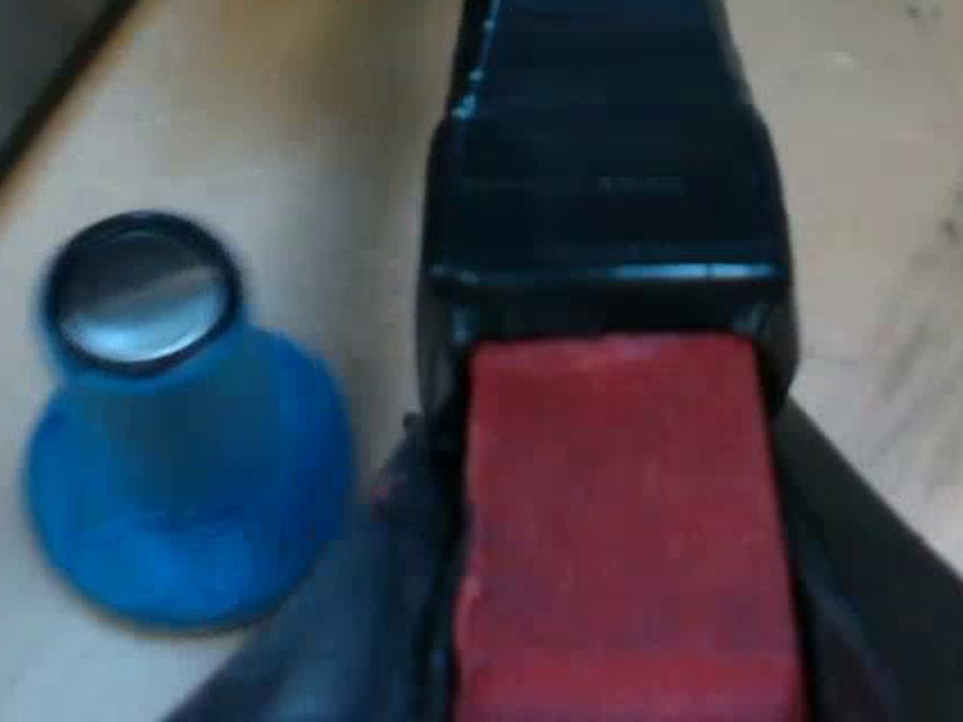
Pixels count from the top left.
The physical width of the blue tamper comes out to 47 mm.
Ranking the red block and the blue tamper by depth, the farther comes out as the blue tamper.
